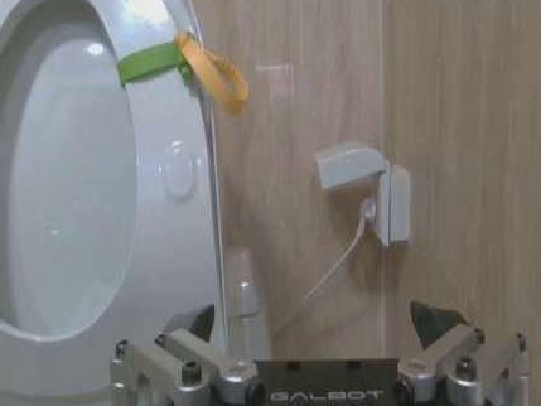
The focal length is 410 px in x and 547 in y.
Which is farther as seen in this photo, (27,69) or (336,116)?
(336,116)

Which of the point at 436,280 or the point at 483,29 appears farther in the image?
the point at 436,280

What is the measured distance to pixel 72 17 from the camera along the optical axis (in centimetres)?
52.4

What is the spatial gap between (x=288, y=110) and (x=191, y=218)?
0.431m

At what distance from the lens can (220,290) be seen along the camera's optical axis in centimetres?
45.4

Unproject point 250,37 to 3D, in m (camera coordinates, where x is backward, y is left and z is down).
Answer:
(-0.815, 0.037, -0.246)

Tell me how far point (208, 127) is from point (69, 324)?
24.5cm

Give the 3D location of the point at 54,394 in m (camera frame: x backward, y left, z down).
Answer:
(-0.455, 0.229, 0.153)

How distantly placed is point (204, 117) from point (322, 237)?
0.445 meters

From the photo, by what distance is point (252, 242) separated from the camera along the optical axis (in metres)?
0.852

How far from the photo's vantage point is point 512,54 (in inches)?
16.04

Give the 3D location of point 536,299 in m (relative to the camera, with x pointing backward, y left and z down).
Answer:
(-0.379, -0.259, 0.071)

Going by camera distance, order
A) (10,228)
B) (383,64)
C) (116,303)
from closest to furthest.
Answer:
(116,303)
(10,228)
(383,64)

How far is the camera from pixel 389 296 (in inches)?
32.12

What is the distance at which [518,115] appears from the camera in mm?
398

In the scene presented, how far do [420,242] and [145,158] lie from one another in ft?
1.433

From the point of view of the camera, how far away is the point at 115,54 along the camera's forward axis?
1.607ft

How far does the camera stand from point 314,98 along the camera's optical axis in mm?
829

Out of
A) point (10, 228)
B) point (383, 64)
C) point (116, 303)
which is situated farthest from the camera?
point (383, 64)

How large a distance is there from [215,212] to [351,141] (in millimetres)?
458

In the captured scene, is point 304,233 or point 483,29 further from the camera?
point 304,233

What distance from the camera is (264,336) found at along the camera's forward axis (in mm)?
679

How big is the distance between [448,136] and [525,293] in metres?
0.208
